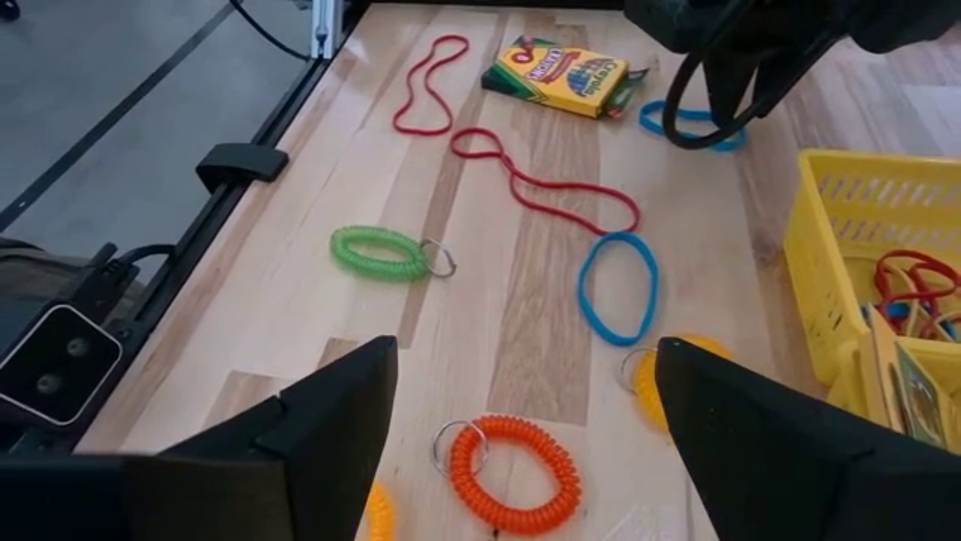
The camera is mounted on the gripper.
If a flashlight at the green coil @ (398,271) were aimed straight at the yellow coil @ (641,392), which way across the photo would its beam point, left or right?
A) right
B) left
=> A)
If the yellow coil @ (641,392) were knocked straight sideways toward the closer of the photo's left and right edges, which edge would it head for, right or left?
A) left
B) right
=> B)
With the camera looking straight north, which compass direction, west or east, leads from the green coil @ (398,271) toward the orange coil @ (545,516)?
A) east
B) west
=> A)
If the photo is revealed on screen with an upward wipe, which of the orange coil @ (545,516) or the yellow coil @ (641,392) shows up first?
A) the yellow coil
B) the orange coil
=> B)
